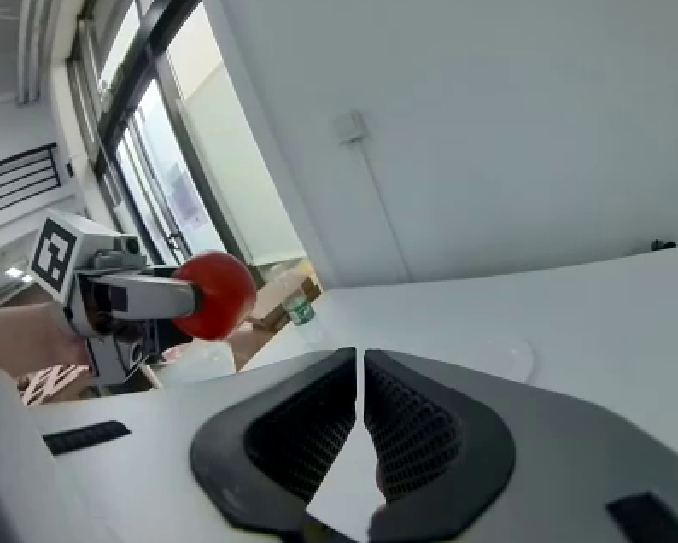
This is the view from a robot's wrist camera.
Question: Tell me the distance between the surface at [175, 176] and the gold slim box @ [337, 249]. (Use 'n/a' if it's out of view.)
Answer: n/a

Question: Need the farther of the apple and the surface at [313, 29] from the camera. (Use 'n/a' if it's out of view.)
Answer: The farther one is the surface at [313, 29].

